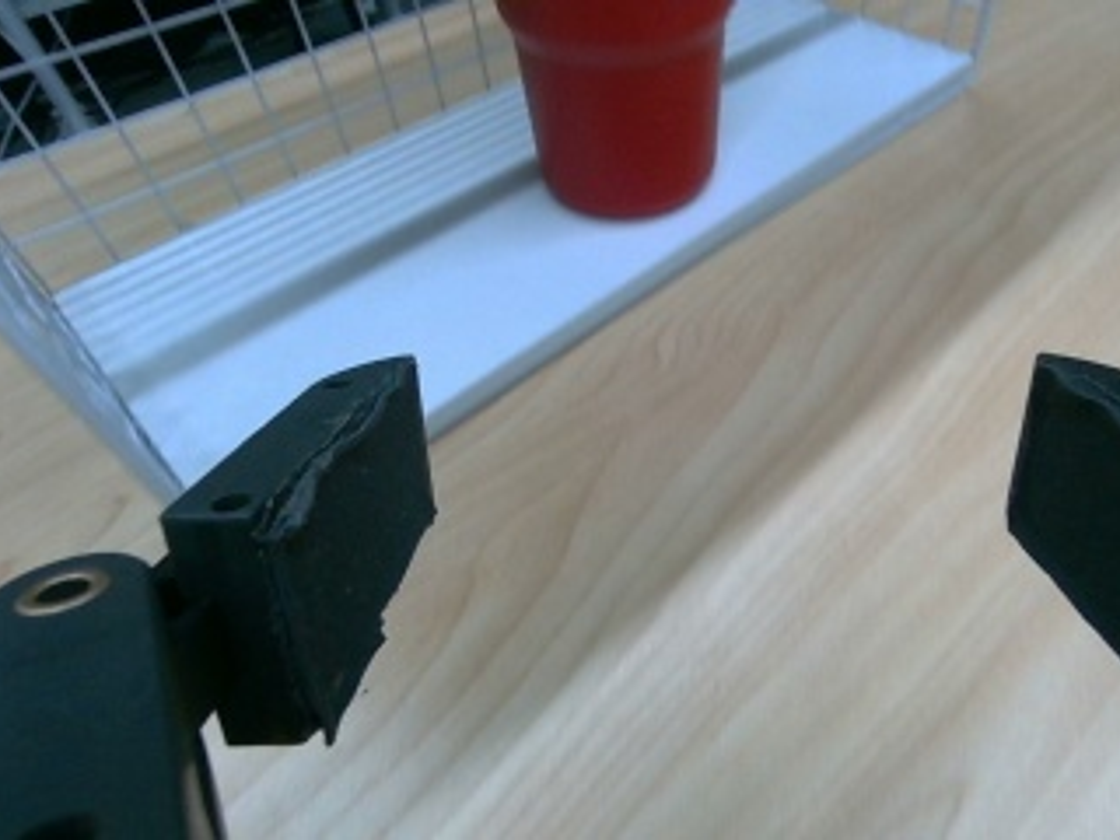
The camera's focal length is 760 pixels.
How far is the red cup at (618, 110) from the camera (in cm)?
28.3
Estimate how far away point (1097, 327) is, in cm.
27.4
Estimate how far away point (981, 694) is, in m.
0.19
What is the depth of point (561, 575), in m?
0.22
